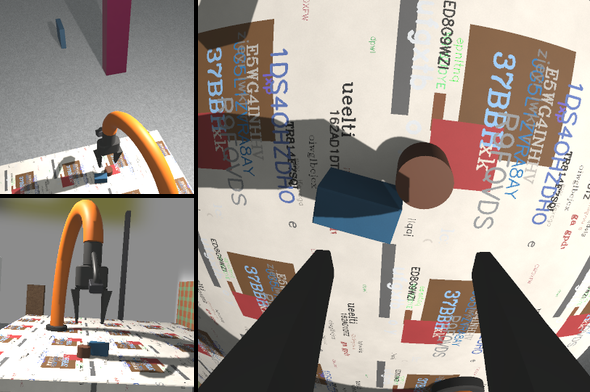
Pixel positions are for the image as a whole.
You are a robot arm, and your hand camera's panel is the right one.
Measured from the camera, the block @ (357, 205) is 0.175 metres away.
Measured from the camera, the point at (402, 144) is 0.191 metres away.
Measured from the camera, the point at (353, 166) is 0.201 metres away.
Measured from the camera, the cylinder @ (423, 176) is 0.169 metres away.
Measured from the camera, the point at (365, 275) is 0.253 metres away.
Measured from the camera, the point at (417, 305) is 0.270 metres away.
